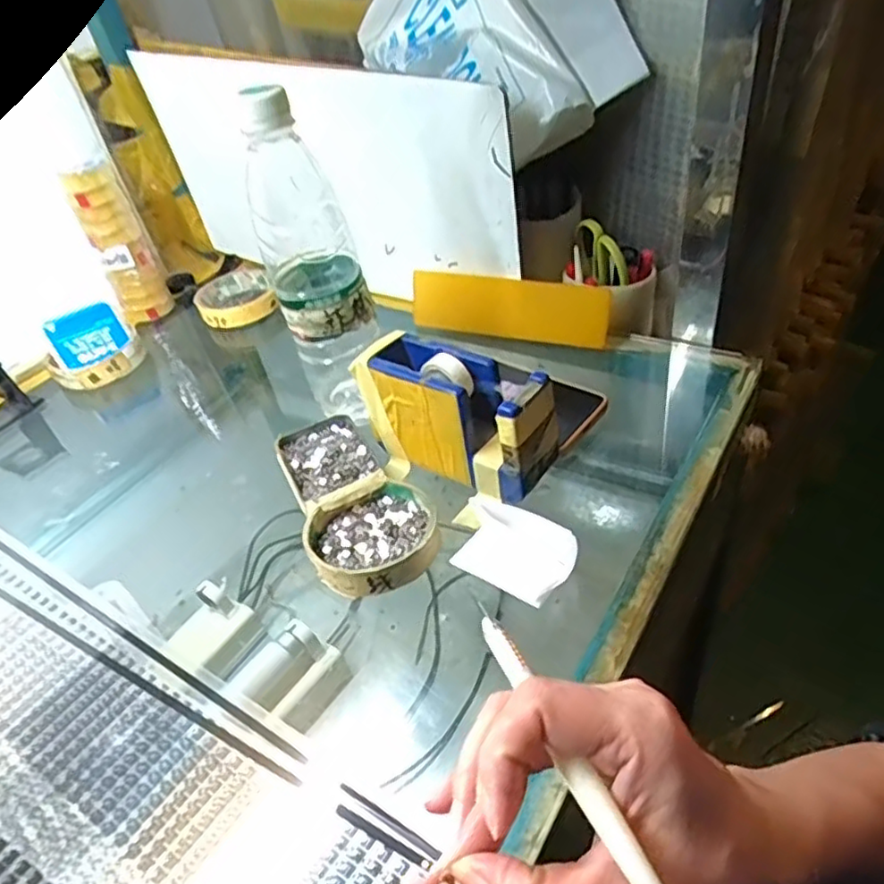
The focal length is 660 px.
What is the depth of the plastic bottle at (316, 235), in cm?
45.8
